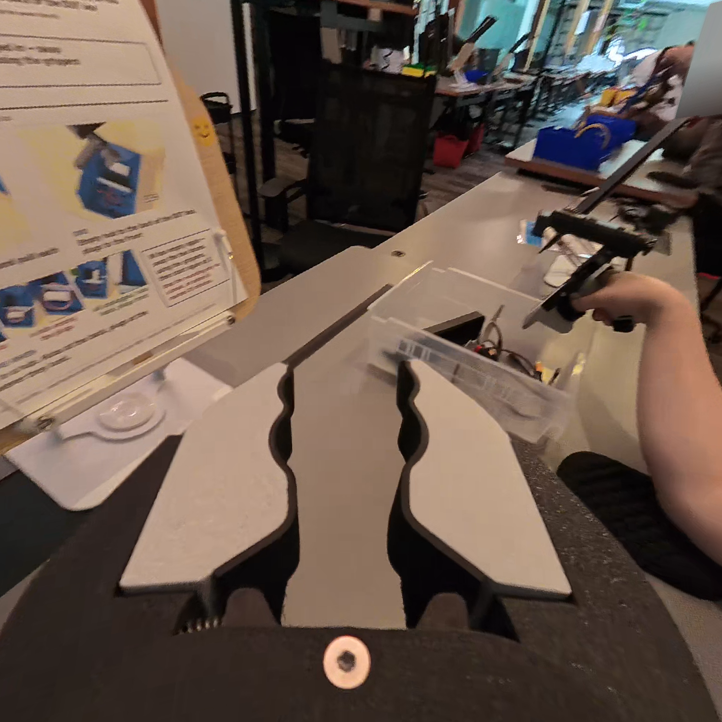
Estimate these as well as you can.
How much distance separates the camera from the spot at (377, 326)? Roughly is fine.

roughly 55 cm

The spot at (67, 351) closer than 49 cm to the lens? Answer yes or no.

yes

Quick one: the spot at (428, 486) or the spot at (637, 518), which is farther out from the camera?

the spot at (637, 518)

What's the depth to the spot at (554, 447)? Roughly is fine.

roughly 52 cm

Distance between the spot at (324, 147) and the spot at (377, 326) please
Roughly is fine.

roughly 134 cm

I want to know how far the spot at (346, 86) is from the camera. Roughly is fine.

roughly 153 cm

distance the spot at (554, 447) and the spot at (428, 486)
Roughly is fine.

roughly 52 cm

